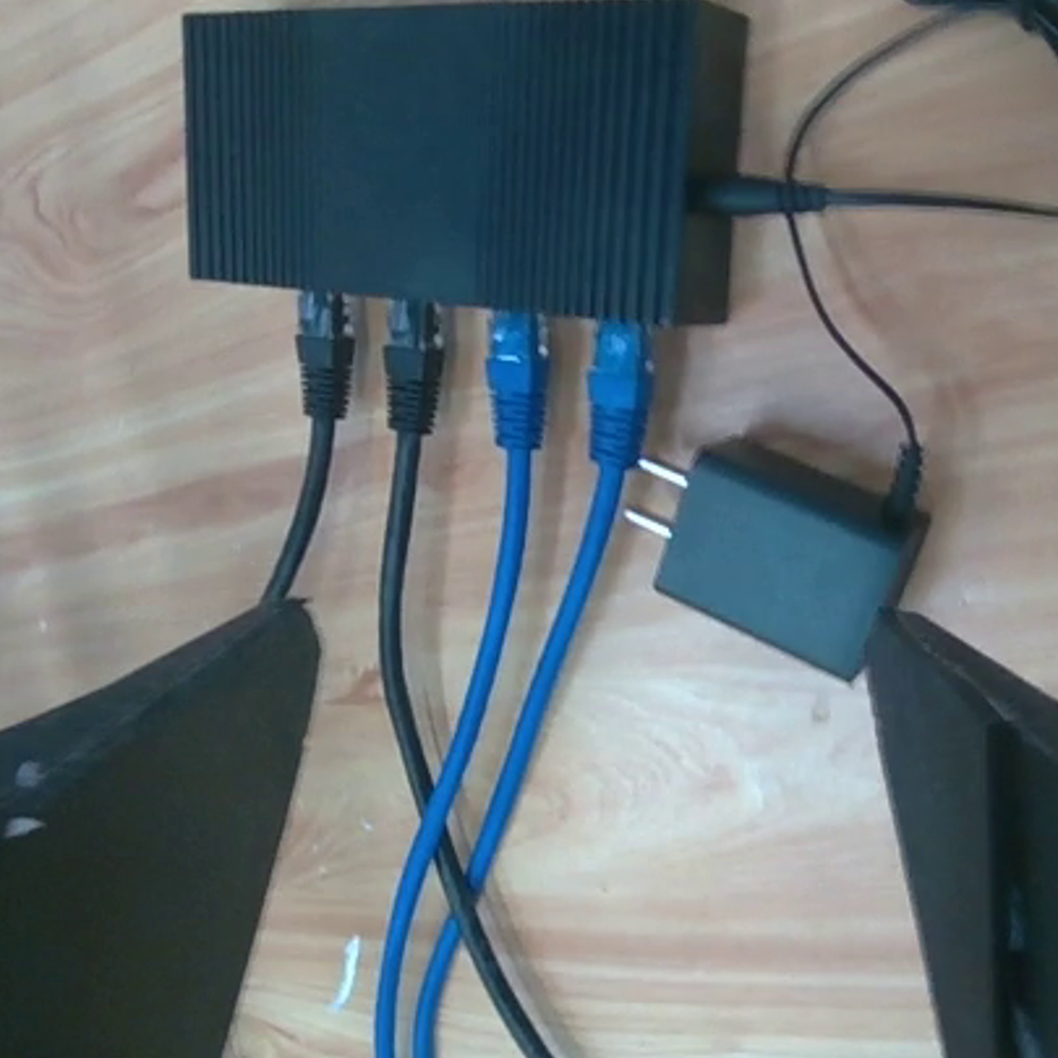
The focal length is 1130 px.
Input: To end up at the black power adapter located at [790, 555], should the black ribbed switch box located at [450, 155] be nudged left or right?
Output: right
Input: Considering only the image's vertical axis, to reach the black ribbed switch box located at [450, 155], which way does the black power adapter need to move?
Output: up
Input: Is a finger opening of 0.032 m too small for the black ribbed switch box located at [450, 155]? True or false?
Output: true
